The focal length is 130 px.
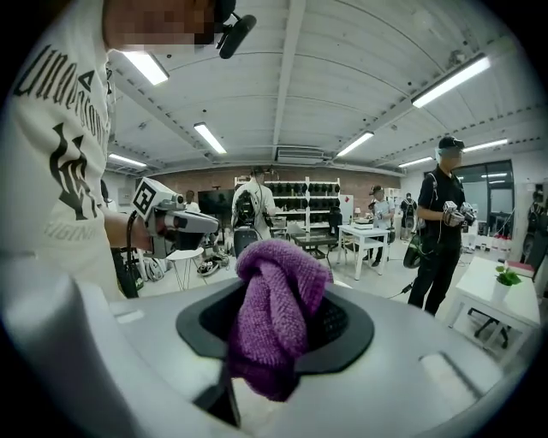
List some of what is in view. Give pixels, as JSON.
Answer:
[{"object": "cloth", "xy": [275, 299]}]

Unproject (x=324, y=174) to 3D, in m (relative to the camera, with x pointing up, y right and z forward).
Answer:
(1.242, 1.454, 3.695)

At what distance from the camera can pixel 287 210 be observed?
3315 mm

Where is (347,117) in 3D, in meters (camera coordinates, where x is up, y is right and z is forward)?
(1.874, 1.347, 1.951)

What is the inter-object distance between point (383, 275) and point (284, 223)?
242.5 cm

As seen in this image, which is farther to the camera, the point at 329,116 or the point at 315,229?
the point at 315,229

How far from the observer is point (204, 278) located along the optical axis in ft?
6.725

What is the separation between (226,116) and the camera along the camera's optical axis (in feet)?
6.485

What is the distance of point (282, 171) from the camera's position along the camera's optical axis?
3.746m

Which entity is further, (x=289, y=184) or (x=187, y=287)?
(x=289, y=184)

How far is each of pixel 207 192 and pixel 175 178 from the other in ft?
5.692

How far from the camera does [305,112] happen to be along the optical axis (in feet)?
6.425

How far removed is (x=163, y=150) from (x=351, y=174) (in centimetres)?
564.9

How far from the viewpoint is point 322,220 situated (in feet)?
10.921

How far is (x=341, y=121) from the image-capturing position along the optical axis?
2.109 m

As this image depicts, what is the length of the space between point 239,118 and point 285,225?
2608mm

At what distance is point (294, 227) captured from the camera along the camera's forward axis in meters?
2.737

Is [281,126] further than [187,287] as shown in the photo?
Yes
